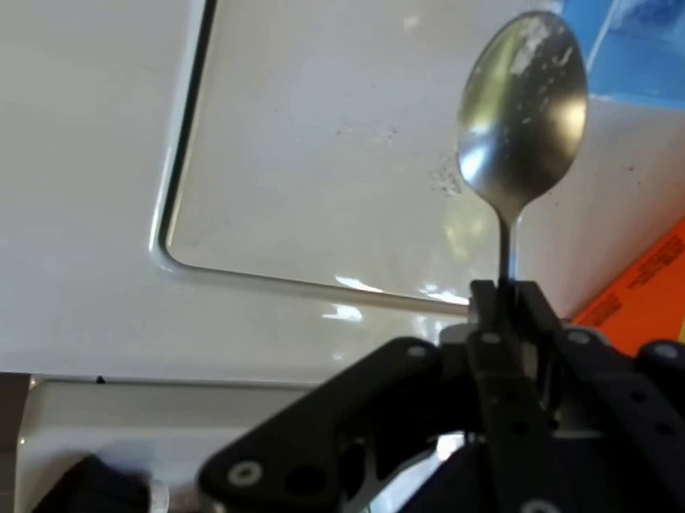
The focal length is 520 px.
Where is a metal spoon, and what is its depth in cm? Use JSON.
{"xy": [522, 112], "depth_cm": 14.3}
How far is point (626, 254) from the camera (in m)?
0.329
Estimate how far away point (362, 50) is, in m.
0.194
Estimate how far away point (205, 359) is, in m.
0.305
